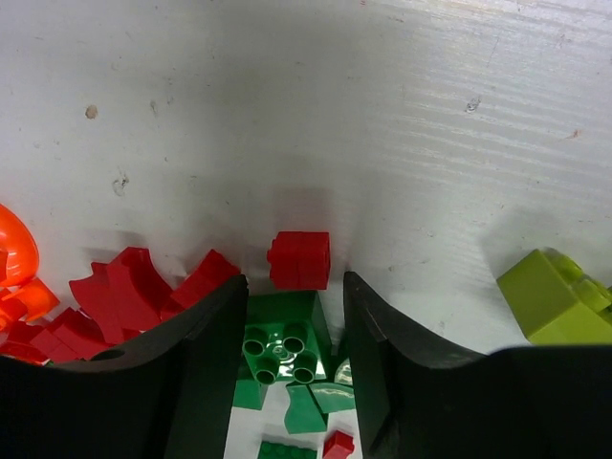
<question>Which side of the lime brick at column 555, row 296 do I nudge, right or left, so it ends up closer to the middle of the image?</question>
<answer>Right.</answer>
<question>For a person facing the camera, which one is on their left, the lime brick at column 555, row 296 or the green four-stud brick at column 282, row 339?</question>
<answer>The lime brick.</answer>
